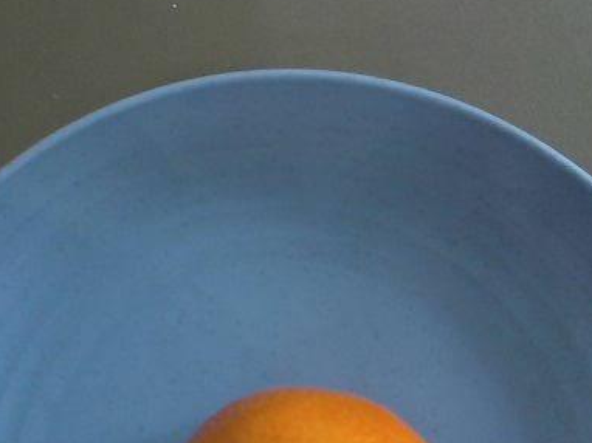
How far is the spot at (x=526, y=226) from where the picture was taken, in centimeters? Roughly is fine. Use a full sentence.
From the viewpoint of this photo, the spot at (x=526, y=226) is 19 cm away.
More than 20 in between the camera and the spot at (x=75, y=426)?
No.
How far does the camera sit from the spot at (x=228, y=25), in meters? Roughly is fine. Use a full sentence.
The camera is separated from the spot at (x=228, y=25) by 0.22 m.
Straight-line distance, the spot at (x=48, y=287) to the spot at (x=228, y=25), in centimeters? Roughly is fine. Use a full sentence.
The distance separating the spot at (x=48, y=287) and the spot at (x=228, y=25) is roughly 9 cm.
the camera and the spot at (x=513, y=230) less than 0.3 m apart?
Yes.
